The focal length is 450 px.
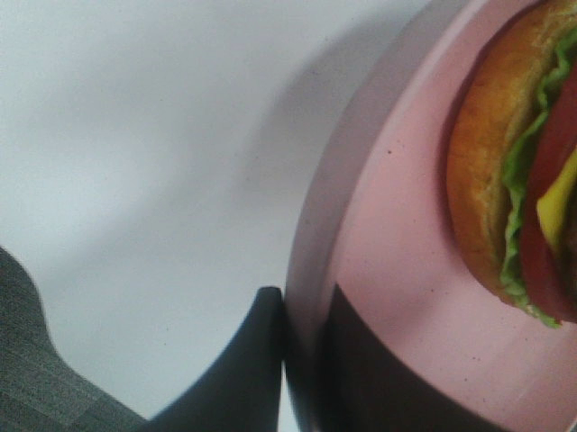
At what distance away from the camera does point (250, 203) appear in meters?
0.223

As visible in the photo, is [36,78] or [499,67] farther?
[36,78]

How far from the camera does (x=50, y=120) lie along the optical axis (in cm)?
17.1

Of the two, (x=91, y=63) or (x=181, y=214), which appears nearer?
(x=91, y=63)

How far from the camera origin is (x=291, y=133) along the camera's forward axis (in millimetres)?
221

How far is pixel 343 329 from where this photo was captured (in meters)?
0.086

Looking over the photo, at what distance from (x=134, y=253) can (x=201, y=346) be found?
68mm

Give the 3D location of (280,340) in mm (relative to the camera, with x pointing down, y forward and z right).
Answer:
(30, 97, -2)

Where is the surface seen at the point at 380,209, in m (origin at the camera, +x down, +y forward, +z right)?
(0.003, 0.130, 0.026)

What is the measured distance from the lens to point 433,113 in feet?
0.428

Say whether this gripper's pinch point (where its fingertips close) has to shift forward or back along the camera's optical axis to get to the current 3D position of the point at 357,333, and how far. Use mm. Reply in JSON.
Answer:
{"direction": "back", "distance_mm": 35}

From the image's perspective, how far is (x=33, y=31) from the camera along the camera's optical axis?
0.523 ft

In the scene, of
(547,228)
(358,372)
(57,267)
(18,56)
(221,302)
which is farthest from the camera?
(221,302)

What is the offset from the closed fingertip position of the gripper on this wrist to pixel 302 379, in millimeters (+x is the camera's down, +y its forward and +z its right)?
(4, -31, 2)

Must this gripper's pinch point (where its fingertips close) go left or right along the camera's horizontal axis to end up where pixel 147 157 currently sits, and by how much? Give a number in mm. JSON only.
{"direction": "left", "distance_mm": 60}

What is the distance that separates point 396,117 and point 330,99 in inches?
5.69

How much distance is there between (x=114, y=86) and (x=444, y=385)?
16.5 centimetres

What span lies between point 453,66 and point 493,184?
3.5 cm

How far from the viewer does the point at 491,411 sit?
166mm

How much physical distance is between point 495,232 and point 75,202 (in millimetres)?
156

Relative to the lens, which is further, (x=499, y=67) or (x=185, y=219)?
(x=185, y=219)

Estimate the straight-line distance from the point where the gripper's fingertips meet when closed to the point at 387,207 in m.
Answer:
0.042

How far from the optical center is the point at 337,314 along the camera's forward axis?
0.298ft

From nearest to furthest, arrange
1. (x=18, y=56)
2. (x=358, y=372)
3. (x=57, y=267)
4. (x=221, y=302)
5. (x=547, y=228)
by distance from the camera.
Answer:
1. (x=358, y=372)
2. (x=547, y=228)
3. (x=18, y=56)
4. (x=57, y=267)
5. (x=221, y=302)

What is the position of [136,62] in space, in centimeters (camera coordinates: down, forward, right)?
(-5.4, 17.8, -6.0)

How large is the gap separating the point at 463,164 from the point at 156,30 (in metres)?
0.125

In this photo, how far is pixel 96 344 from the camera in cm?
21.0
